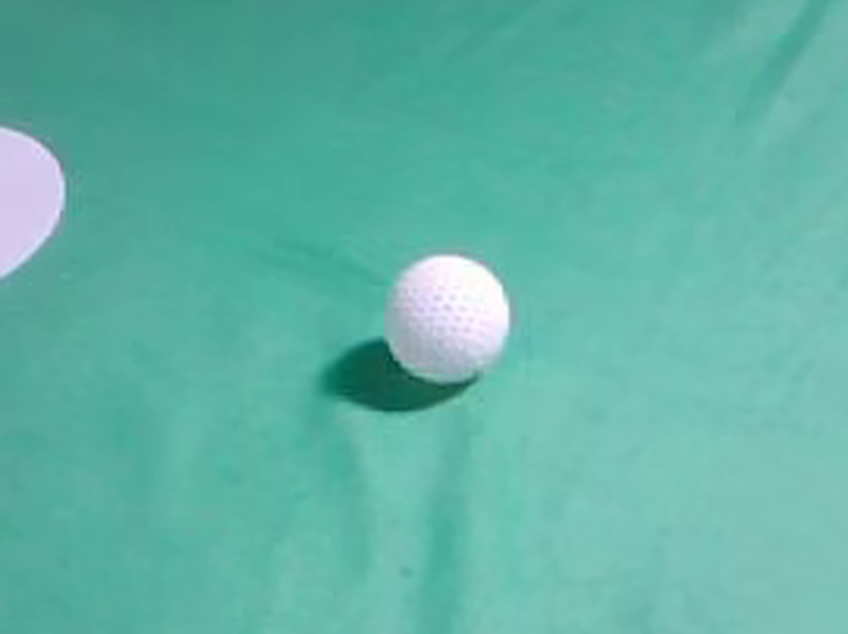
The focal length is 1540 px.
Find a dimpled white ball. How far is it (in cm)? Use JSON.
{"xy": [447, 306], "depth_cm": 47.8}
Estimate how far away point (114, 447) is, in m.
0.517
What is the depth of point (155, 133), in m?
0.672
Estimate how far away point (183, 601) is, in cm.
45.6
